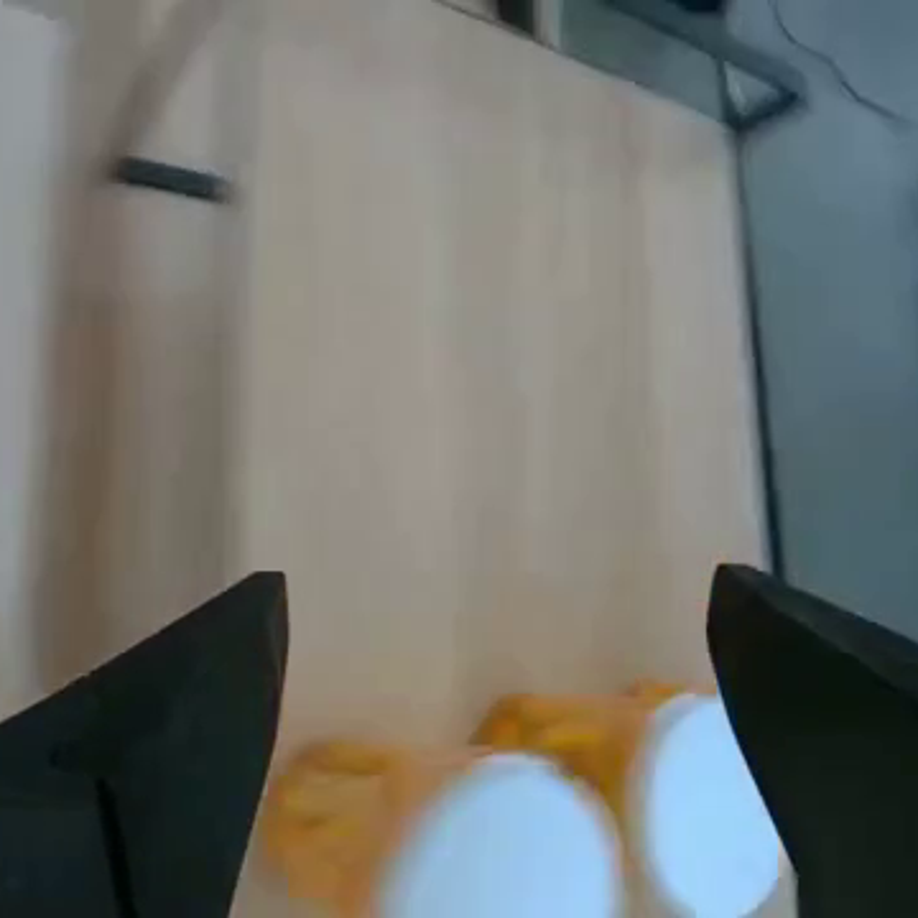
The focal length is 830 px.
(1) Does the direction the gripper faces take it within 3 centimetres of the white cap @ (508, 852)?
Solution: no
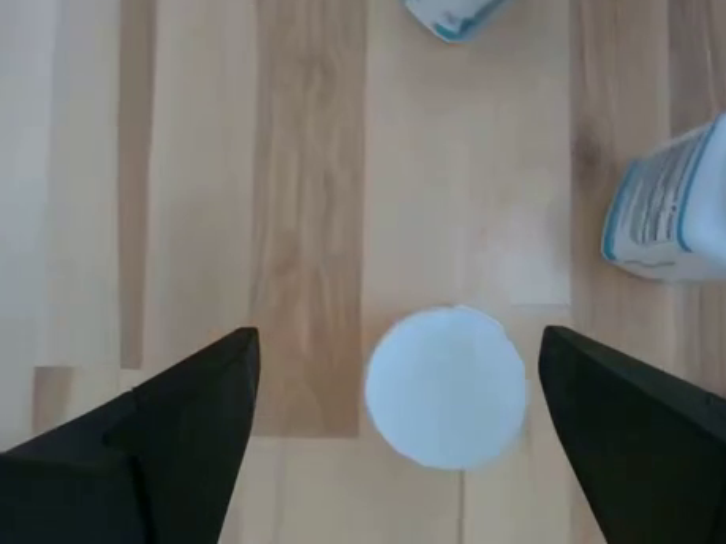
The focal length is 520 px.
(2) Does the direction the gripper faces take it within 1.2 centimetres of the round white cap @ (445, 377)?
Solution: no
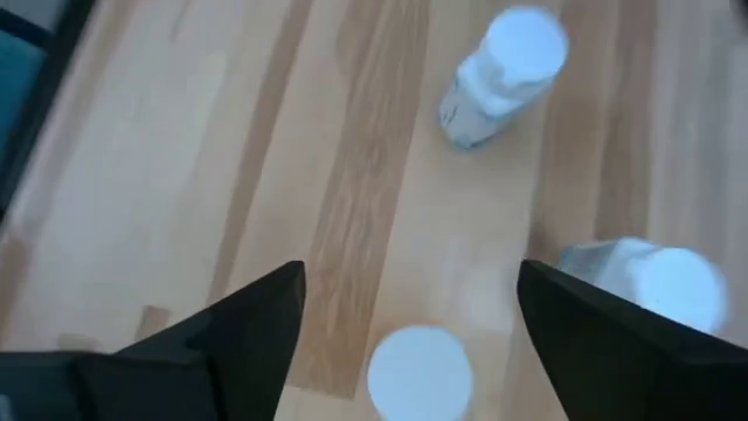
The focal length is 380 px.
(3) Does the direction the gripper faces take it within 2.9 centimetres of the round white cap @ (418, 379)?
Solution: no
